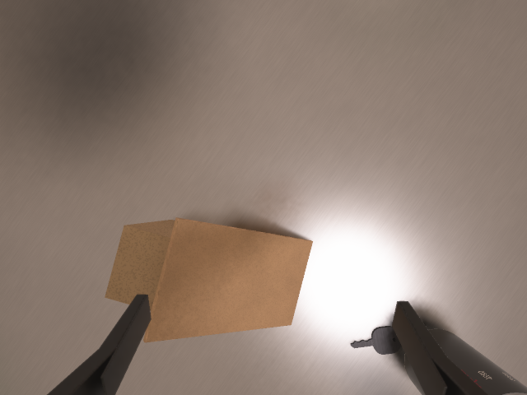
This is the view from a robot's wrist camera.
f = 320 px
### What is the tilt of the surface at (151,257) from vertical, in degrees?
90°

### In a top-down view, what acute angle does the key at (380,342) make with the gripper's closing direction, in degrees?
10°

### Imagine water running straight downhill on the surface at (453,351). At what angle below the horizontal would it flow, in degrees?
90°

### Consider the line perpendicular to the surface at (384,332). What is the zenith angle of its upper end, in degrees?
0°

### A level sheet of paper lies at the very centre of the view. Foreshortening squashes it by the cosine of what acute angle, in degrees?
3°

